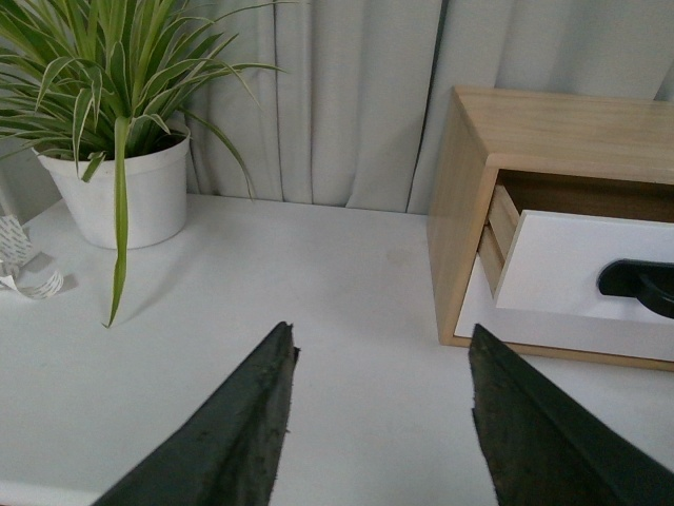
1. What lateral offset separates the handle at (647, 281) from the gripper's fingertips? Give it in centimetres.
20 centimetres to the right
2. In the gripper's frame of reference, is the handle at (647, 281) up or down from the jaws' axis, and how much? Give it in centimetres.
8 centimetres down
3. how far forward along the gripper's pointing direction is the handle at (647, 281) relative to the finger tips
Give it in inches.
6 inches
